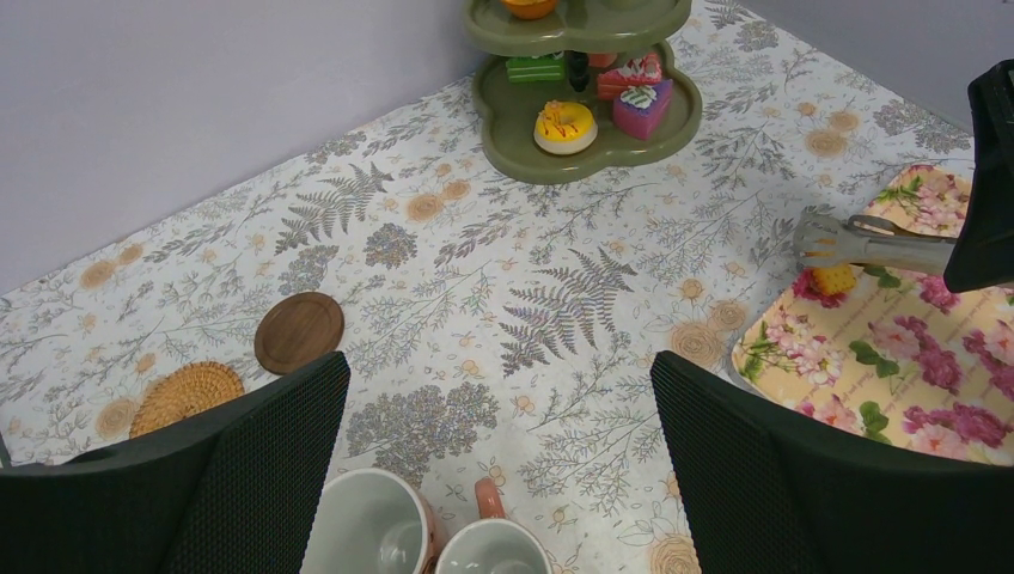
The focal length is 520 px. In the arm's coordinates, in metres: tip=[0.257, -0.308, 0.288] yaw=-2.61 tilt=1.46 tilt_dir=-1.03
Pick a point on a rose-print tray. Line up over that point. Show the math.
Rose-print tray: at (885, 358)
Going straight down, the gripper lands at: (554, 524)
Error right in the picture ≈ 0.268 m
Error up in the picture ≈ 0.113 m
Picture right, in the arm's axes = (cos(yaw), sin(yaw)) = (cos(-2.61), sin(-2.61)) = (-0.862, -0.507)
Picture up, in the arm's axes = (-sin(yaw), cos(yaw)) = (0.507, -0.862)
Move = error right × picture right + error up × picture up = 0.268 × (-0.862, -0.507) + 0.113 × (0.507, -0.862) = (-0.174, -0.233) m
Target = tip + move = (0.257, -0.308) + (-0.174, -0.233) = (0.083, -0.541) m
Distance to move = √((-0.174)² + (-0.233)²) = 0.291 m
Already lined up (within 0.02 m)? 0.291 ≥ 0.02, so no
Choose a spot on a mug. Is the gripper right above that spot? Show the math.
Mug: at (378, 532)
Going straight down, the gripper lands at: (554, 524)
Error right in the picture ≈ -0.124 m
Error up in the picture ≈ -0.008 m
Picture right, in the arm's axes = (cos(yaw), sin(yaw)) = (cos(-2.61), sin(-2.61)) = (-0.862, -0.507)
Picture up, in the arm's axes = (-sin(yaw), cos(yaw)) = (0.507, -0.862)
Move = error right × picture right + error up × picture up = -0.124 × (-0.862, -0.507) + (-0.008) × (0.507, -0.862) = (0.103, 0.070) m
Target = tip + move = (0.257, -0.308) + (0.103, 0.070) = (0.360, -0.238) m
Distance to move = √(0.103² + 0.070²) = 0.125 m
Lined up (within 0.02 m)? 0.125 ≥ 0.02, so no
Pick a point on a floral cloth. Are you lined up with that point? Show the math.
Floral cloth: at (515, 287)
Going straight down, the gripper lands at: (554, 524)
Error right in the picture ≈ -0.027 m
Error up in the picture ≈ 0.209 m
Picture right, in the arm's axes = (cos(yaw), sin(yaw)) = (cos(-2.61), sin(-2.61)) = (-0.862, -0.507)
Picture up, in the arm's axes = (-sin(yaw), cos(yaw)) = (0.507, -0.862)
Move = error right × picture right + error up × picture up = -0.027 × (-0.862, -0.507) + 0.209 × (0.507, -0.862) = (0.129, -0.166) m
Target = tip + move = (0.257, -0.308) + (0.129, -0.166) = (0.386, -0.474) m
Distance to move = √(0.129² + (-0.166)²) = 0.210 m
Lined up (within 0.02 m)? 0.210 ≥ 0.02, so no
